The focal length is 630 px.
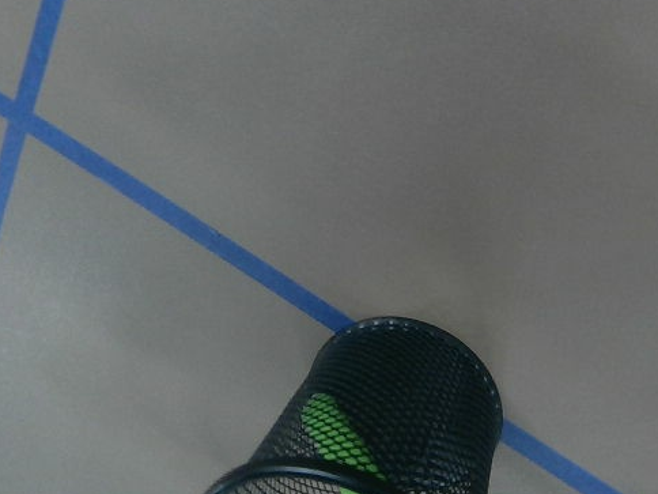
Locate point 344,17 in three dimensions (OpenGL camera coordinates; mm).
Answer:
(6, 82, -219)

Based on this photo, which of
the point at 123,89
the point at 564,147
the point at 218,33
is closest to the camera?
the point at 564,147

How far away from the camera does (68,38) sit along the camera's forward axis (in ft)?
0.851

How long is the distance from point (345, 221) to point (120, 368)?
0.142m

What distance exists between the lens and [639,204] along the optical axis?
207 mm

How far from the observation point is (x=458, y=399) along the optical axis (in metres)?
0.220

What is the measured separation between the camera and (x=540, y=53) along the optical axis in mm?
202

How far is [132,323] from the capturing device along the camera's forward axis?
0.299 metres

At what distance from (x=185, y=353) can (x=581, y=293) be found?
0.175 m

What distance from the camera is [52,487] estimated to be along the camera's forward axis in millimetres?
358

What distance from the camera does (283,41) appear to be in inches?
9.05

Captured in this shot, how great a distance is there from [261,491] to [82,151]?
16.1 centimetres

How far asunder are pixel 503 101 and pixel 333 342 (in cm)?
11.7

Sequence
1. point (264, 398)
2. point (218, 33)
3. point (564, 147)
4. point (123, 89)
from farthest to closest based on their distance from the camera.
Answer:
point (264, 398), point (123, 89), point (218, 33), point (564, 147)

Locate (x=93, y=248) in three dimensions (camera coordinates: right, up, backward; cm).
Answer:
(-10.7, 0.0, -29.2)

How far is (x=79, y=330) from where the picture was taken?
311 mm

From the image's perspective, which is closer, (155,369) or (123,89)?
(123,89)

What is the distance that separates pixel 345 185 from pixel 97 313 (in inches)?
5.62

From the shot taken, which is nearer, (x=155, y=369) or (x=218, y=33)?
(x=218, y=33)

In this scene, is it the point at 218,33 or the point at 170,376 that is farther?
the point at 170,376

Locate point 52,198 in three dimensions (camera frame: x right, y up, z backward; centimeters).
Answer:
(-12.5, 2.2, -29.0)

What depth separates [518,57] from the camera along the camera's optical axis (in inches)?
8.05

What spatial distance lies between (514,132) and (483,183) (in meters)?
0.021
